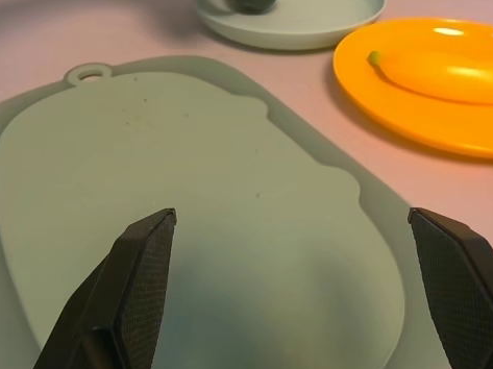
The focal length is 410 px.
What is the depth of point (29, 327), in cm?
18.6
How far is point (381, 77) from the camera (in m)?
0.34
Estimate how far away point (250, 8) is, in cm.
43.3
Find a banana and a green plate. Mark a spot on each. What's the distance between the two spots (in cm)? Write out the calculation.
Banana: at (438, 74), depth ≈ 30.7 cm
Green plate: at (295, 295), depth ≈ 20.0 cm
Difference across the image ≈ 18.4 cm
Depth difference = 30.7 − 20.0 = 10.7 cm
Distance = √(difference across the image² + depth difference²) = √(18.4² + 10.7²) = 21.3 cm
